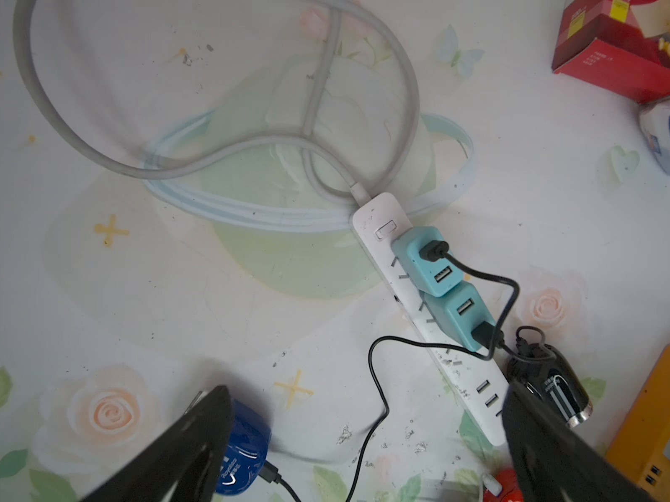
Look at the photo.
The gripper is lined up with the white power strip once it moves 8 mm to the right and 1 mm up.
The remaining forward travel before the fingers are even with the white power strip is 144 mm.
